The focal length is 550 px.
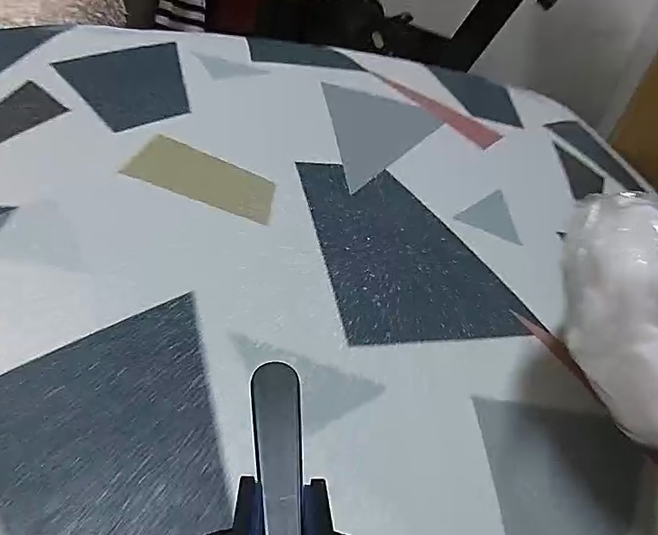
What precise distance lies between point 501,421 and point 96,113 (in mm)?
294

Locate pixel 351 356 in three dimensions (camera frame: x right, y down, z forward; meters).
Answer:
(0.009, 0.037, 0.233)

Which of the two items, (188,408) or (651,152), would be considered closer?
(188,408)

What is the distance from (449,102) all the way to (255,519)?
45.7 centimetres

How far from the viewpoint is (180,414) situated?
190 mm

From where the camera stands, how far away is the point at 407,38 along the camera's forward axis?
0.84 metres

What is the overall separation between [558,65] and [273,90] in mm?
936

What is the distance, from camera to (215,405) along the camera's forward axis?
0.20 m

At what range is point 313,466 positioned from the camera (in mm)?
190

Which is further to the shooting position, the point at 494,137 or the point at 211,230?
the point at 494,137

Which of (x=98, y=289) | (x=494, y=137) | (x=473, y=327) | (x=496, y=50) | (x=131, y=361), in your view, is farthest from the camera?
(x=496, y=50)

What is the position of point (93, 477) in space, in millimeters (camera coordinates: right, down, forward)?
(-78, 68, 163)

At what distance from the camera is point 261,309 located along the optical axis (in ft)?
0.78

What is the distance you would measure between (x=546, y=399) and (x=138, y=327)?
0.19m

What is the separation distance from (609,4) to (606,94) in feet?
0.68

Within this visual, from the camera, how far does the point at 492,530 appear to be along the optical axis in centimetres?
18.8

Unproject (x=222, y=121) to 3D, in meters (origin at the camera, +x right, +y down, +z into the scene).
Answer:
(-0.068, -0.097, 0.350)

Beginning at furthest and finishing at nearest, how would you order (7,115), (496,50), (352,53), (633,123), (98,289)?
1. (496,50)
2. (633,123)
3. (352,53)
4. (7,115)
5. (98,289)

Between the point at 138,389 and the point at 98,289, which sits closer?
the point at 138,389

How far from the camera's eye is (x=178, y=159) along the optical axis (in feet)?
1.01

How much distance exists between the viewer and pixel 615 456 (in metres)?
0.23

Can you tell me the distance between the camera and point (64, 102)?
0.33 meters

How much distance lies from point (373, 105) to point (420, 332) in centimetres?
23.5
